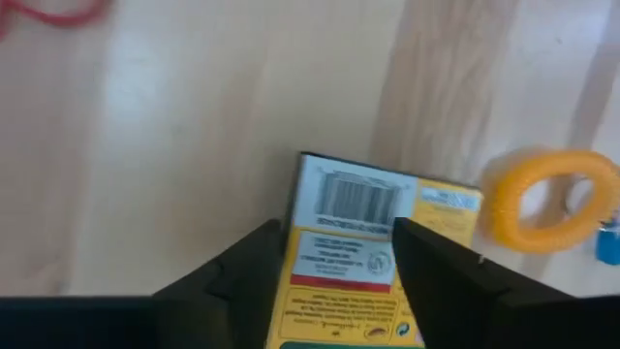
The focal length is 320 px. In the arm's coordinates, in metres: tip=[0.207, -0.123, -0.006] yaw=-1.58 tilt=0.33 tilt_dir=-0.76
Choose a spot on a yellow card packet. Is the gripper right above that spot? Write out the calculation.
Yellow card packet: pixel (363, 267)
Spot straight below the gripper: (341, 232)
Offset right in the image: about 0.006 m
Offset up in the image: about -0.011 m
Image right, in the arm's axes = (cos(yaw), sin(yaw)) = (cos(-1.58), sin(-1.58)) = (-0.009, -1.000)
Image up, in the arm's axes = (-sin(yaw), cos(yaw)) = (1.000, -0.009)
Move = offset right * image right + offset up * image up = 0.006 * (-0.009, -1.000) + (-0.011) * (1.000, -0.009) = (-0.011, -0.006) m
New position = tip + move = (0.207, -0.123) + (-0.011, -0.006) = (0.196, -0.129) m
Distance to move = sqrt((-0.011)^2 + (-0.006)^2) = 0.013 m
Lined up (within 0.02 m)? 0.013 < 0.02, so yes
